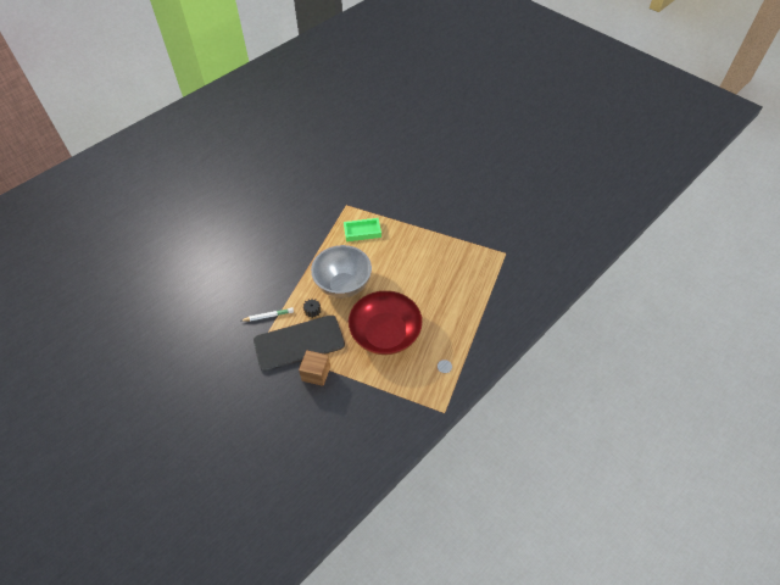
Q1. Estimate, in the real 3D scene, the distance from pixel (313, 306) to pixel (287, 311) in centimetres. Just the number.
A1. 5.1

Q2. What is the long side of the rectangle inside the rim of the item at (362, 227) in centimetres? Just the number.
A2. 6.2

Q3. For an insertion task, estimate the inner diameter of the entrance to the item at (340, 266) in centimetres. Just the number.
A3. 10.3

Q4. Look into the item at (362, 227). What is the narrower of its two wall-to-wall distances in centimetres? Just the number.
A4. 3.1

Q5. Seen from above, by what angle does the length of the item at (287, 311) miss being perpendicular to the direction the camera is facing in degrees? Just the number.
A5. 14

